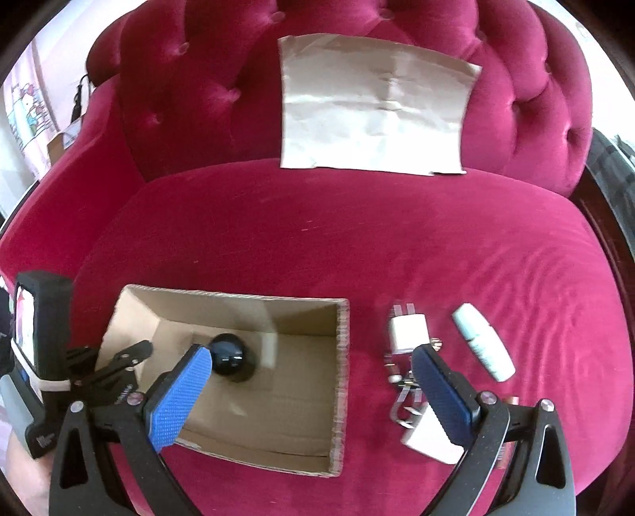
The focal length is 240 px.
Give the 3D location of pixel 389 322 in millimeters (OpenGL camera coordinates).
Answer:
(71, -47, -215)

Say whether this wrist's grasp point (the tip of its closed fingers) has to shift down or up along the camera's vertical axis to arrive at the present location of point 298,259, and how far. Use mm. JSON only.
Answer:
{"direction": "up", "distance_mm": 49}

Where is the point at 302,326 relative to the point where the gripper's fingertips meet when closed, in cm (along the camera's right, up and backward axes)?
(-1.0, -0.9, -6.8)

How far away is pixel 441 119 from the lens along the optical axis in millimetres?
298

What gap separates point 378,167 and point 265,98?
0.683 ft

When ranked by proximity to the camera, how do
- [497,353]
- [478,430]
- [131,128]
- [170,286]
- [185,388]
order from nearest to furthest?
1. [478,430]
2. [185,388]
3. [497,353]
4. [170,286]
5. [131,128]

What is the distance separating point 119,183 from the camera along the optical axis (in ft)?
1.174

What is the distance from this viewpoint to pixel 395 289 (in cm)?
23.1

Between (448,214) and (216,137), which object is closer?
(448,214)

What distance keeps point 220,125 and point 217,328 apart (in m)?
0.329

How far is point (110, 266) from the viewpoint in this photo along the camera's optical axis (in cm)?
28.4

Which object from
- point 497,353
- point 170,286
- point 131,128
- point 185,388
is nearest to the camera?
point 185,388

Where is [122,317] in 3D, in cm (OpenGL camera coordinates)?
(-18.2, -4.4, -17.3)

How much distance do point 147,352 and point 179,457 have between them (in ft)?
0.345

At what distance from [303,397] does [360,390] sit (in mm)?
49

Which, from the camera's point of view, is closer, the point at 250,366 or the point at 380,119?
the point at 250,366

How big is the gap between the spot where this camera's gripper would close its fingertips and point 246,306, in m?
0.074

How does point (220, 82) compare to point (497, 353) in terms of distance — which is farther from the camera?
point (220, 82)

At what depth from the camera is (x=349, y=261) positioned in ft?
0.832

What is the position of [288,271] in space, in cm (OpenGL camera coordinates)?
(-2.6, 0.0, -25.4)

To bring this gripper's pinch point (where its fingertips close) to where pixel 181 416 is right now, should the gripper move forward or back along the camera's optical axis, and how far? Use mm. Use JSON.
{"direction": "back", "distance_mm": 59}

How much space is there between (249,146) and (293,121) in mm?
91

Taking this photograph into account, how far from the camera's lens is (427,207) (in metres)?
0.284

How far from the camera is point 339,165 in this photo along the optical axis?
342 mm

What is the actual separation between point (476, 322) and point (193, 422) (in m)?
0.277

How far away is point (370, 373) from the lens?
19.2cm

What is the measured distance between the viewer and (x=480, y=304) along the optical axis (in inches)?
8.22
